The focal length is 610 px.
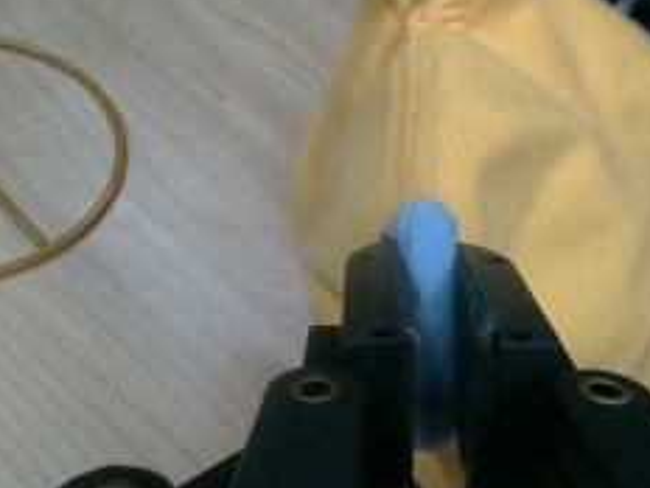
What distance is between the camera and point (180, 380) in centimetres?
28.2

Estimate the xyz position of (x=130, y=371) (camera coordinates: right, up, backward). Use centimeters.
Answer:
(-8.7, -5.8, -27.9)

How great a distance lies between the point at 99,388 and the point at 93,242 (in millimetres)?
76

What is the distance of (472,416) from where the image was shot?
0.270ft

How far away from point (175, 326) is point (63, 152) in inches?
4.60

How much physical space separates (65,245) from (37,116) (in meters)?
0.085

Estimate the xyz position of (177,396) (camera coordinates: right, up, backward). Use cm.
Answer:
(-6.6, -6.9, -27.8)

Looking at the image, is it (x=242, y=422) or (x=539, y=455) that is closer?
(x=539, y=455)

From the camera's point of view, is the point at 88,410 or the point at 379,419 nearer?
the point at 379,419

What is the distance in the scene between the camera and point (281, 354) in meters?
0.300

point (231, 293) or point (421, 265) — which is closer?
point (421, 265)

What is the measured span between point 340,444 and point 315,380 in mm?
12

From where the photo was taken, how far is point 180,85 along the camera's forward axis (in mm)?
378

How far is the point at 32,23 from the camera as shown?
1.237 feet

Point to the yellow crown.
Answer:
(556, 144)

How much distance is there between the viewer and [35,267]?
0.970ft

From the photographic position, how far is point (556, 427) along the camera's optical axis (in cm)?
6.9

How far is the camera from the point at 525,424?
0.076m
